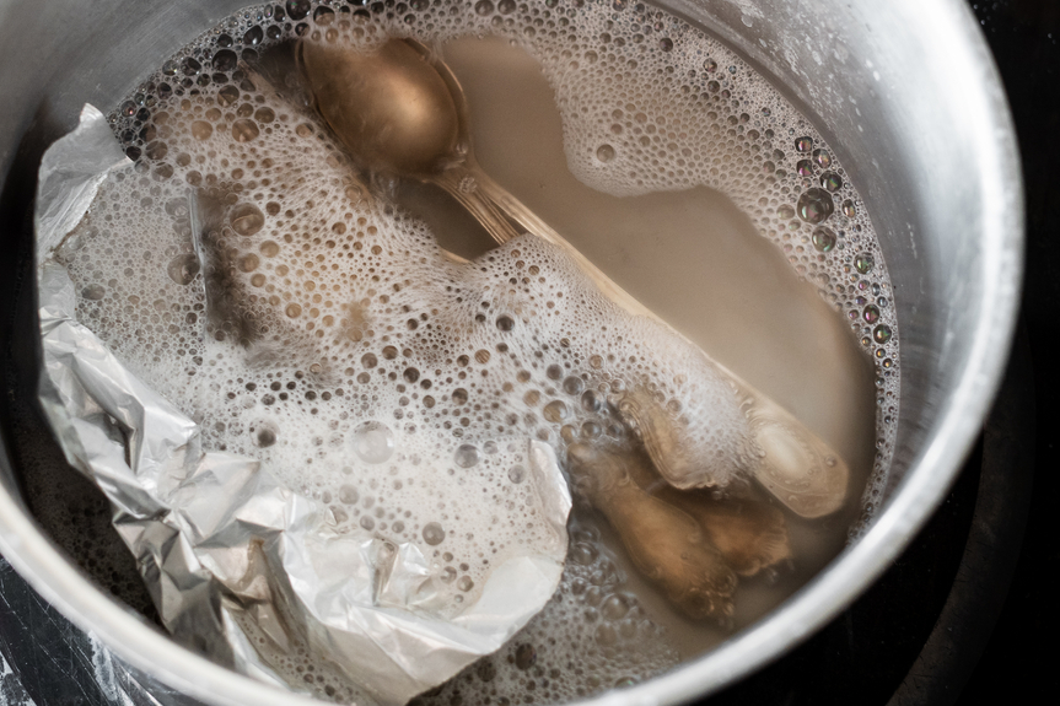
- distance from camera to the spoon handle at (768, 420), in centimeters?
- 26.1 centimeters.
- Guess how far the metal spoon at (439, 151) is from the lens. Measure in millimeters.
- 280 millimeters.
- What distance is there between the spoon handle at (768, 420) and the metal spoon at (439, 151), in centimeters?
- 8.6 centimeters.
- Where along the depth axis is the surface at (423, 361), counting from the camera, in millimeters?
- 262 millimeters.
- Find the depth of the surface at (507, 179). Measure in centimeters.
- 28.2 centimeters.
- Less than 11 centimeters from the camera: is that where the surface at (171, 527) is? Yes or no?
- No.
